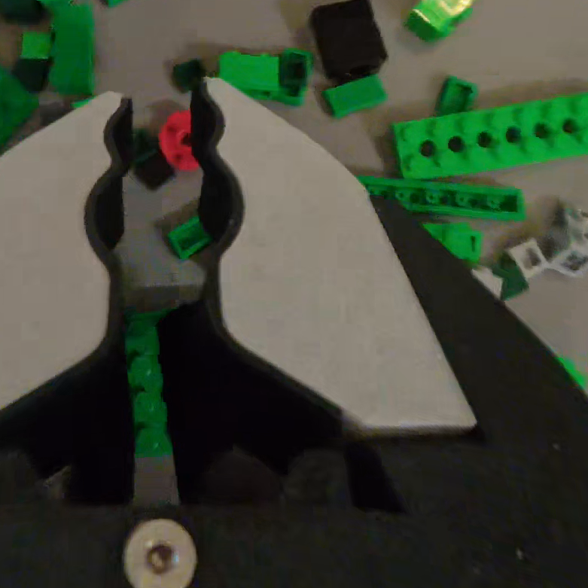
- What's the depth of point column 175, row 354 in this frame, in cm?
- It's roughly 15.8 centimetres from the lens.
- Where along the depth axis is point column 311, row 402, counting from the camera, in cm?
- That's 7.2 centimetres.
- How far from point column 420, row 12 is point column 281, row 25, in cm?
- I get 3.9 centimetres.
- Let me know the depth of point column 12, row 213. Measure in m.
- That's 0.084 metres.
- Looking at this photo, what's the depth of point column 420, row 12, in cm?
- Estimated at 16.6 centimetres.
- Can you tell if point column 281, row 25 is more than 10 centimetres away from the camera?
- yes
